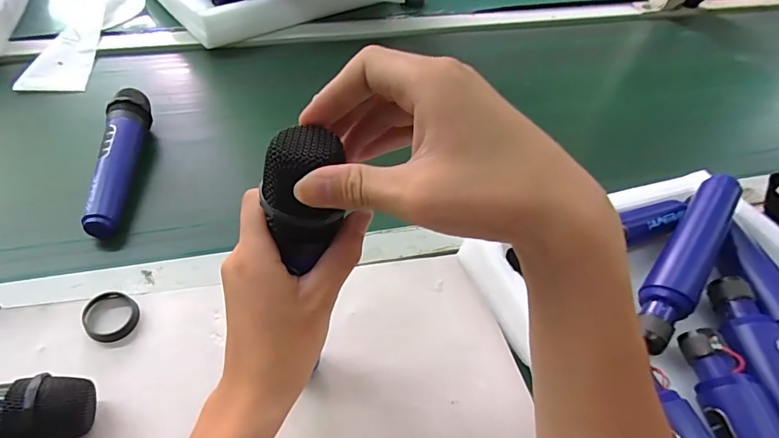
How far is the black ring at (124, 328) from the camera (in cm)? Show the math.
Edge pixels: (81, 317), (140, 317)
Physical span ≈ 5.0 cm
Apparent span = 140 − 81 = 59 px
Focal length ≈ 440 px
Depth = focal length × physical span / apparent span = 440 × 5.0 / 59 = 37.3 cm
